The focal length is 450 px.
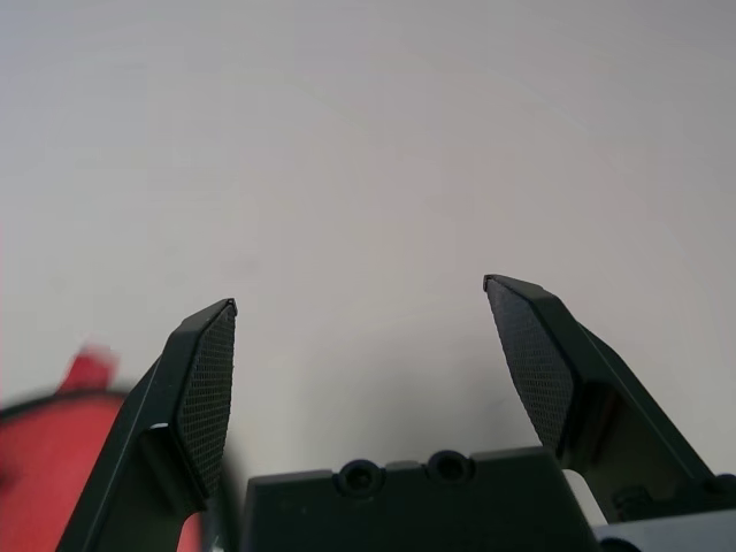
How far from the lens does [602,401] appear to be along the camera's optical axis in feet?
0.270

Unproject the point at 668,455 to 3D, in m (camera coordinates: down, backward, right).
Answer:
(0.028, -0.069, 0.047)

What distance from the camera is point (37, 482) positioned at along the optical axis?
0.709 ft

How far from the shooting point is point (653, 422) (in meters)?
0.073

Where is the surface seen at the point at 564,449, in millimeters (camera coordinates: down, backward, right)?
(35, -91, 41)

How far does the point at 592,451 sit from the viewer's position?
0.089m

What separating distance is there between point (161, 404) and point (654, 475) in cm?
8.4

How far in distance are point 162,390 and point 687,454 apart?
0.089 meters

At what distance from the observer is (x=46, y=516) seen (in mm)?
208

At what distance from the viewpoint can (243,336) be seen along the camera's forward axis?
0.859 ft

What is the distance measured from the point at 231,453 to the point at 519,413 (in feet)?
0.501

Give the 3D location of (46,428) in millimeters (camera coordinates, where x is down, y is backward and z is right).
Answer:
(78, -229, -161)

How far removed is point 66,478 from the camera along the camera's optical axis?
0.217m

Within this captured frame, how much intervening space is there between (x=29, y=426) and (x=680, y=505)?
0.275 metres

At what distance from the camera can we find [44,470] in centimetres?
21.8

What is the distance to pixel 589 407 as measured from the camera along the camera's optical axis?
0.277 ft
